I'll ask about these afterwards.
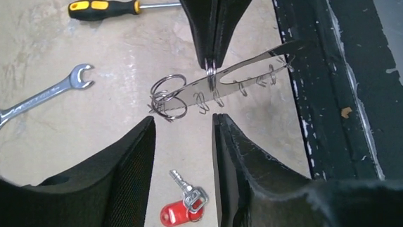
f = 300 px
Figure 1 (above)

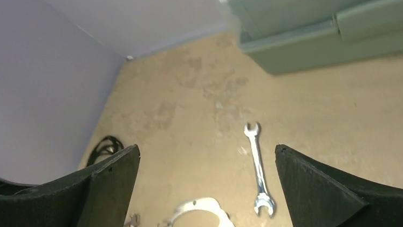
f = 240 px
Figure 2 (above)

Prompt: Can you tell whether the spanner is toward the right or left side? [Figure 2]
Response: Right

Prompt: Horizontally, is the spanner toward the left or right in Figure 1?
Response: Left

